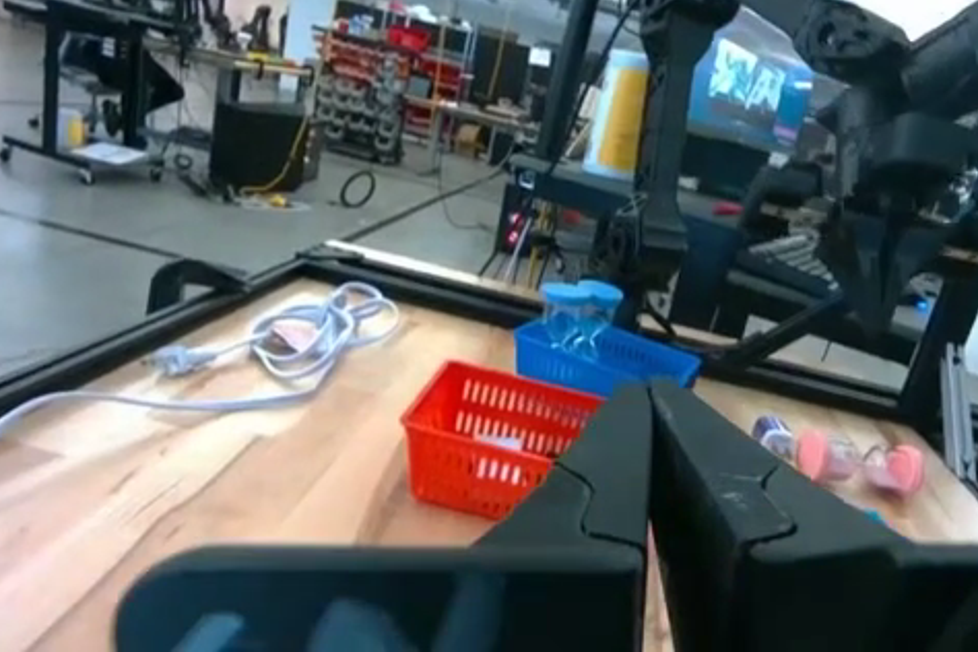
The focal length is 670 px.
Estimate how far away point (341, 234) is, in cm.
386.6
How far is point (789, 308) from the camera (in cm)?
100.5
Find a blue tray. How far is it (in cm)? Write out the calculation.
Location: (541, 362)
Edge pixels: (517, 354), (698, 369)
Size in the image = √((698 - 517)² + (369 - 354)²) = 182 px
Actual size ≈ 17.2 cm
Distance from the camera = focal length × actual size / size in the image = 670 × 17.2 / 182 = 63.3 cm
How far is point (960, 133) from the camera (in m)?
0.42
